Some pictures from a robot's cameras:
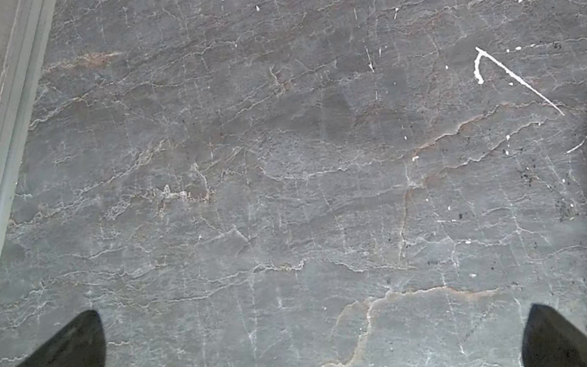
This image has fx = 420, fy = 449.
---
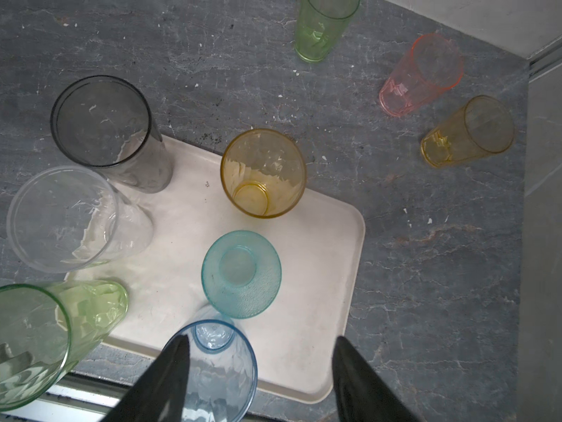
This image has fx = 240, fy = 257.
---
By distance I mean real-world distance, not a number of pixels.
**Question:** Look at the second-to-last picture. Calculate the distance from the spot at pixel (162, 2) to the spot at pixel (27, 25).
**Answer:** Roughly 5.7in

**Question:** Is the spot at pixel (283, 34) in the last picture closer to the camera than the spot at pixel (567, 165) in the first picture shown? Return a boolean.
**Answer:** False

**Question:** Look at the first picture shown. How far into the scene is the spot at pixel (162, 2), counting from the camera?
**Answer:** Roughly 13.1in

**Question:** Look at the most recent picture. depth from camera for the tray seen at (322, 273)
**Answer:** Roughly 14.4in

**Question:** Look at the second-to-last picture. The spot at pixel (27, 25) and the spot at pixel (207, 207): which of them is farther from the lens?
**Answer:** The spot at pixel (27, 25)

